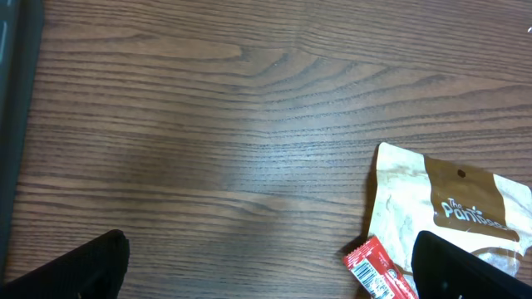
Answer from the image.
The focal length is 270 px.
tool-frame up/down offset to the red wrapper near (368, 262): down 10.0 centimetres
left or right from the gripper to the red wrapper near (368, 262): right
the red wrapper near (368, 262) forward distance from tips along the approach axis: 8.1 centimetres
